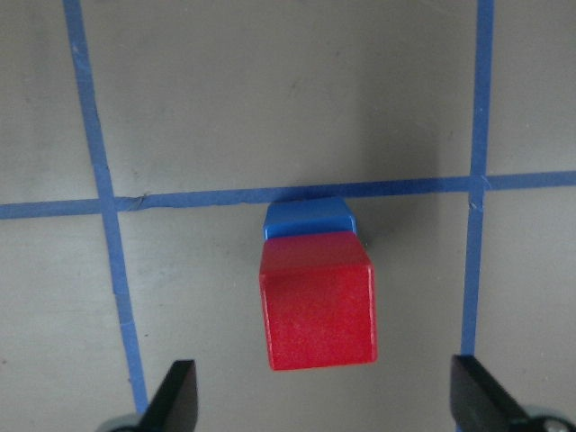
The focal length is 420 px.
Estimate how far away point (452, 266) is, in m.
0.281
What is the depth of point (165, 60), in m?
0.246
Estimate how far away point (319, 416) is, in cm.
30.9
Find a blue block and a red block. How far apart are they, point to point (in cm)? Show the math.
Blue block: pixel (325, 215), depth ≈ 22.6 cm
Red block: pixel (317, 276), depth ≈ 17.9 cm
Offset across the image ≈ 2.7 cm
Depth offset = 22.6 − 17.9 = 4.7 cm
Straight-line distance = √(offset across the image² + depth offset²) = √(2.7² + 4.7²) = 5.4 cm
